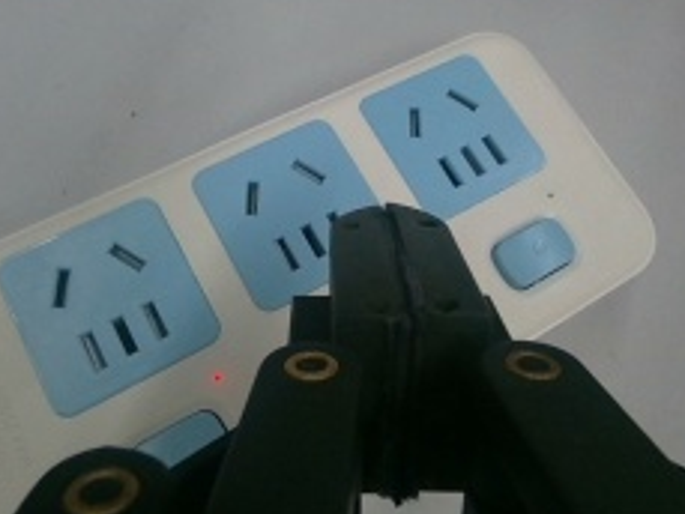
**Measure the small red light located at (219, 378) to the end switch located at (527, 252), straight line. A rough figure will do.**
71 mm

**How wide is the end switch where the fingers would close on it? A rough figure will do.**
12 mm

